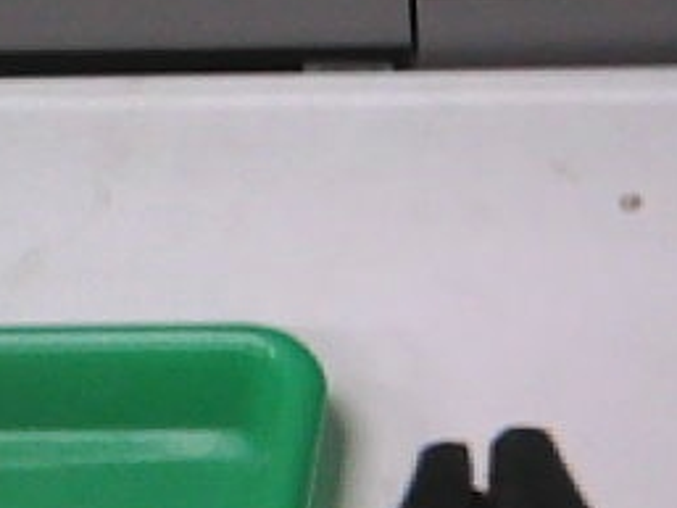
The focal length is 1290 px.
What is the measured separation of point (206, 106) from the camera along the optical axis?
0.55 metres

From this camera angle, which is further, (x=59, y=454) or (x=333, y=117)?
(x=333, y=117)

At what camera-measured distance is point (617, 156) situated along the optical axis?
0.50 metres

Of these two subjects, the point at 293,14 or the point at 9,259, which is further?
the point at 293,14

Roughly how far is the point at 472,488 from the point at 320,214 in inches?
15.27

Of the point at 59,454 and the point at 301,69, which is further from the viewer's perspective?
the point at 301,69

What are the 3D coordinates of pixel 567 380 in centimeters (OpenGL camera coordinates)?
(7.3, -4.0, -41.1)

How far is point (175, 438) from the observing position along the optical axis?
40.7cm

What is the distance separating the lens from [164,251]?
47.9cm

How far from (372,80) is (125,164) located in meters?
0.11

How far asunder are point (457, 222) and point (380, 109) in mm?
84

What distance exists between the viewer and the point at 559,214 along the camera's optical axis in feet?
1.56

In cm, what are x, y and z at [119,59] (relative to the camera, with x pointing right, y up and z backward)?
(-9.5, 8.6, -57.9)

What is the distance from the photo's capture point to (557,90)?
1.778 feet

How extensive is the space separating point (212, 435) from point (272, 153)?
0.492 ft

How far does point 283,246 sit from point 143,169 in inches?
3.04

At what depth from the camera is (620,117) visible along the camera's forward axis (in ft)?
1.72

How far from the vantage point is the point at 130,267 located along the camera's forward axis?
0.47 metres

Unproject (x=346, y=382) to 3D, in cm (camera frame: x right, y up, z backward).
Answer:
(0.3, -4.1, -41.8)

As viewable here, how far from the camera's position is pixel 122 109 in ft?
1.82

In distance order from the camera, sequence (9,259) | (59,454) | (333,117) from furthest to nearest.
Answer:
(333,117)
(9,259)
(59,454)

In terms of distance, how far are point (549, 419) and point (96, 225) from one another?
0.630 ft

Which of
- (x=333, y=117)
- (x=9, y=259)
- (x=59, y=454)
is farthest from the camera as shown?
(x=333, y=117)
